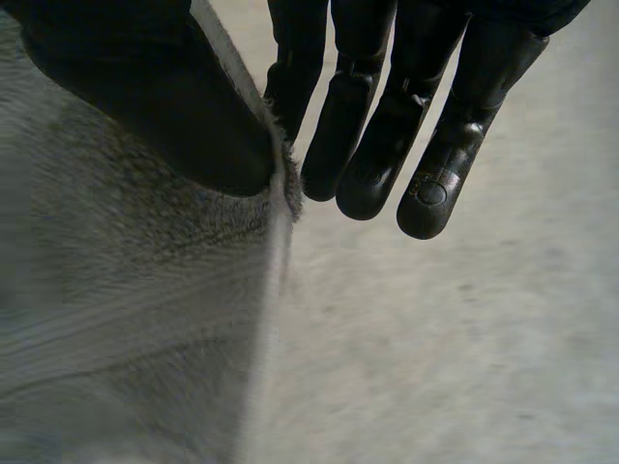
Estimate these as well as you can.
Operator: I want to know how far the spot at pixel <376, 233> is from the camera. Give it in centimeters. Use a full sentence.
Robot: As far as I can tell, the spot at pixel <376, 233> is 55.8 cm from the camera.
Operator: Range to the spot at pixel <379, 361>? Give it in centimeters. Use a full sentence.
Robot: Relative to the camera, the spot at pixel <379, 361> sits at a depth of 51.4 cm.
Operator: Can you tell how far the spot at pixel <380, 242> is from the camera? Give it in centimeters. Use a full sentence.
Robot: Along the camera's viewing axis, the spot at pixel <380, 242> is 55.6 cm out.
